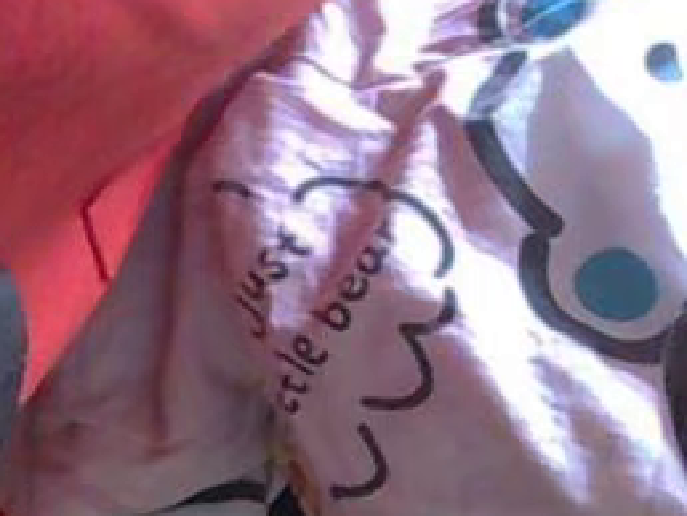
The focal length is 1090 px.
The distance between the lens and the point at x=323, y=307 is 15.5 inches.
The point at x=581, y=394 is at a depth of 14.0 inches.
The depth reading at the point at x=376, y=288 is 15.1 inches.
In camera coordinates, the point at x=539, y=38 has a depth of 16.6 inches.
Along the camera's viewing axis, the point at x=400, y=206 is 15.5 inches out.
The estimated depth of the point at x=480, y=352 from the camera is 14.4 inches.
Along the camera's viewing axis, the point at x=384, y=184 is 15.9 inches out.
